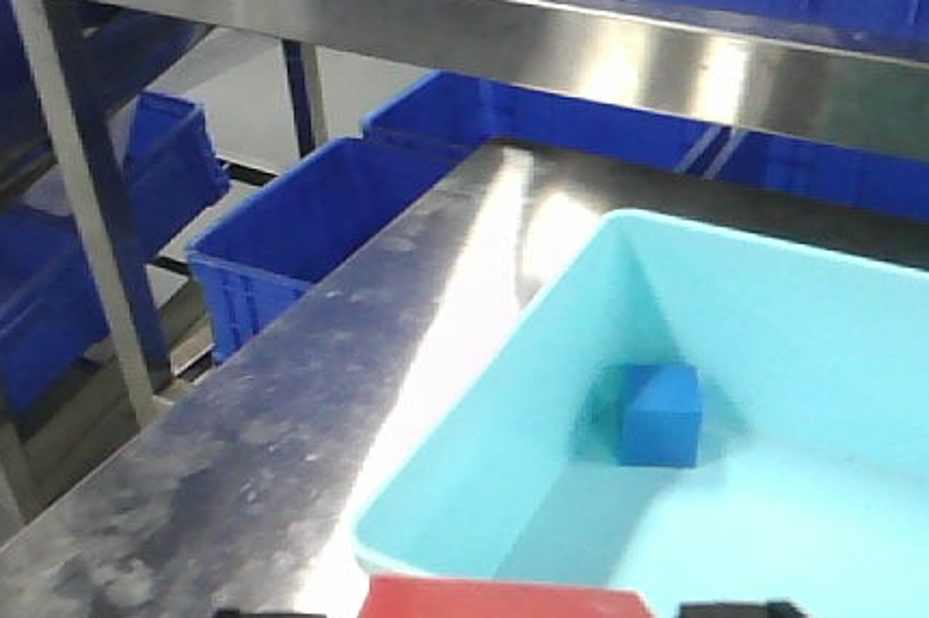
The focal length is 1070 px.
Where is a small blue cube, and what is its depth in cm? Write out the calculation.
Location: (664, 407)
Edges: (662, 366), (662, 465)
Size in pixels = 465 - 366 = 99 px
Actual size: about 4.5 cm
Depth = focal length * actual size / size in pixels = 1070 * 4.5 / 99 = 48.6 cm
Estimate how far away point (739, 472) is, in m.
0.48
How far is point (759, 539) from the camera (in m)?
0.45
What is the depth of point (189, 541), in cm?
46.2
